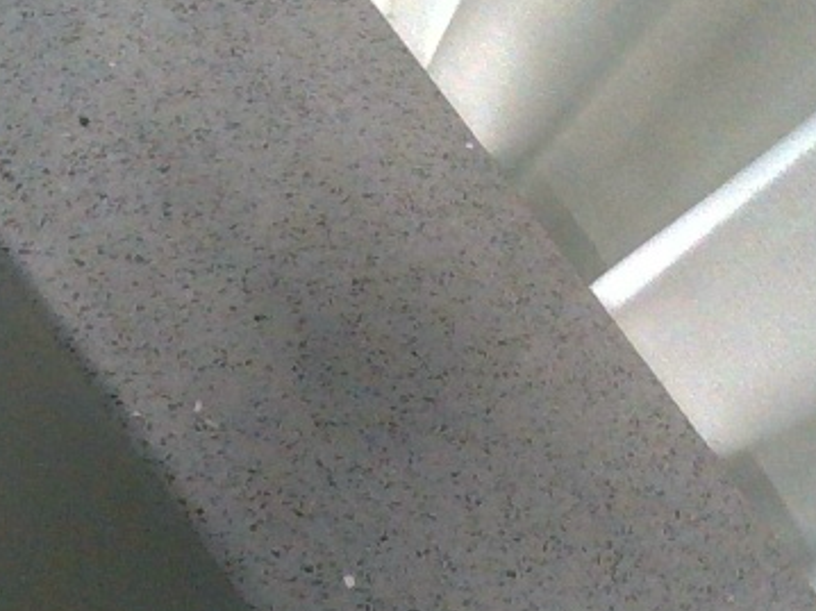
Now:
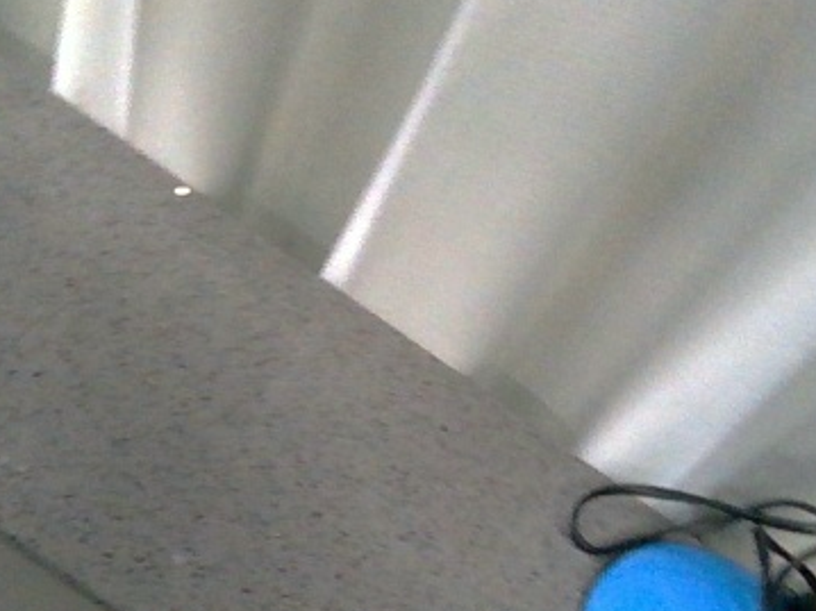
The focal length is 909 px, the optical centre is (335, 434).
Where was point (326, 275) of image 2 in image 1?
[598, 291]
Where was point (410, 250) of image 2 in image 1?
[712, 300]
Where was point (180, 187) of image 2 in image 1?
[468, 141]
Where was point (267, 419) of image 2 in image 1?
[488, 443]
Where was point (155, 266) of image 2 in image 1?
[417, 228]
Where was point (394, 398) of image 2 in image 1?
[631, 460]
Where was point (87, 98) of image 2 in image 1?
[399, 11]
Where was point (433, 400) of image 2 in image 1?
[673, 475]
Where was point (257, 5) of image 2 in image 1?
out of view
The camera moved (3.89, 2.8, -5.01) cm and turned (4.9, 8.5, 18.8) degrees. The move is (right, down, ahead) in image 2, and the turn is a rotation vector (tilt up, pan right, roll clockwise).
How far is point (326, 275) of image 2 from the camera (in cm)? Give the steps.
In image 1: (598, 291)
Lens distortion: small
With the camera's turn undone = (598, 291) rotated by (-4.9, -8.5, -18.8) degrees = (412, 319)
Disparity in x = 412 − 326 = 86 px
Pixels from centre = 412 − 335 = 77 px
Depth = (focal length × move right − pixels from centre × move ahead) / disparity = (909 × 3.89 − 77 × (-5.01)) / 86 = (3536.01 − (-385.77)) / 86 = 3921.78 / 86 = 45.6 cm
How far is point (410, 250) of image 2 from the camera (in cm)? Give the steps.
In image 1: (712, 300)
Lens distortion: small
With the camera's turn undone = (712, 300) rotated by (-4.9, -8.5, -18.8) degrees = (514, 295)
Disparity in x = 514 − 410 = 104 px
Pixels from centre = 514 − 335 = 179 px
Depth = (focal length × move right − pixels from centre × move ahead) / disparity = (909 × 3.89 − 179 × (-5.01)) / 104 = (3536.01 − (-896.79)) / 104 = 4432.8 / 104 = 42.6 cm
